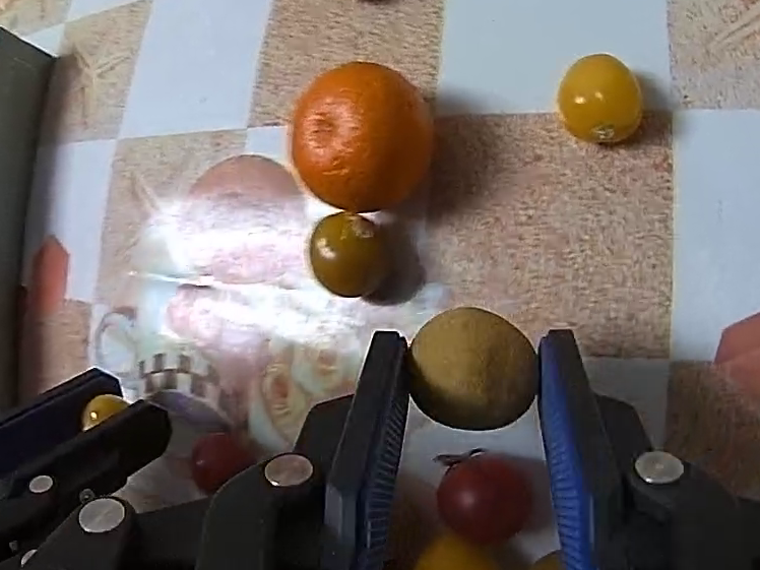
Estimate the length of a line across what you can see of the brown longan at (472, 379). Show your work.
True size ≈ 2.4 cm
Edge pixels: (472, 307), (472, 431)
Apparent size = 431 - 307 = 124 px
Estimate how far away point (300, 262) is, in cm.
17.8
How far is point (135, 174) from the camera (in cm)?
20.7
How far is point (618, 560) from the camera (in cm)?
6.4
